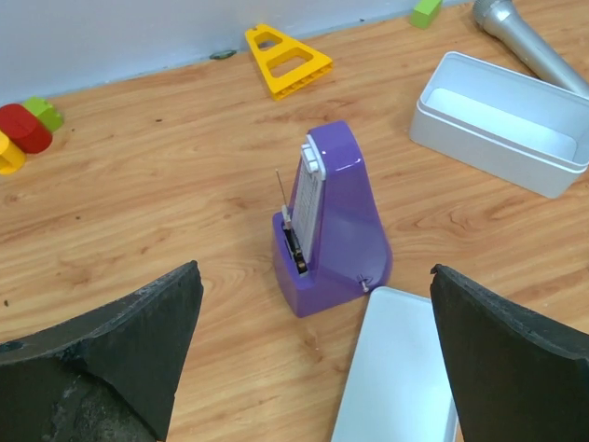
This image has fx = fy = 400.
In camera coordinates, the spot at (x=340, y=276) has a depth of 13.8 inches.
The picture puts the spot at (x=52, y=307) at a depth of 16.8 inches.
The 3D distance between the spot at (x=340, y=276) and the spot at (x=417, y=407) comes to 5.4 inches.
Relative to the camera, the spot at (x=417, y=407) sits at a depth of 13.8 inches.
